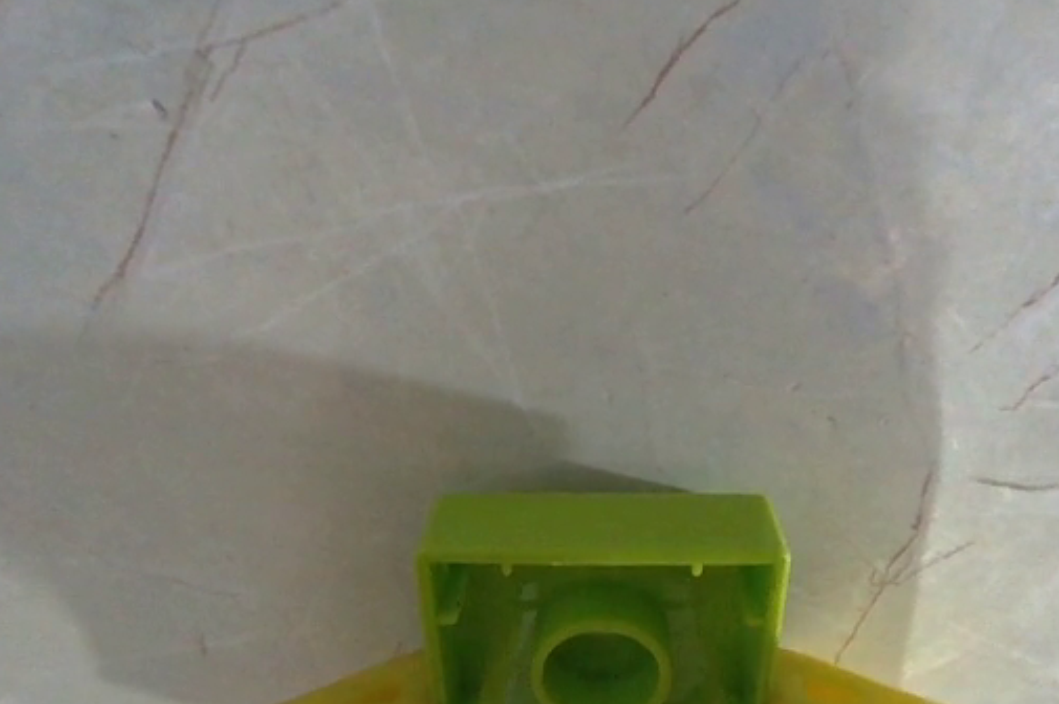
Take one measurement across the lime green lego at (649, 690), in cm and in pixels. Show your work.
Physical size ≈ 3.0 cm
Edges: (437, 690), (764, 690)
Size in pixels = 764 - 437 = 327 px
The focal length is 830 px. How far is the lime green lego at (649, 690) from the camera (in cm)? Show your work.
Depth = focal length · physical size / size in pixels = 830 · 3.0 / 327 = 7.6 cm
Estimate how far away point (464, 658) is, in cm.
8.0
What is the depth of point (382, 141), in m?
0.069
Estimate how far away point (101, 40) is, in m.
0.066
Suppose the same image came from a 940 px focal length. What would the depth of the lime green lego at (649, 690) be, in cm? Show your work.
Depth = focal length · physical size / size in pixels = 940 · 3.0 / 327 = 8.6 cm
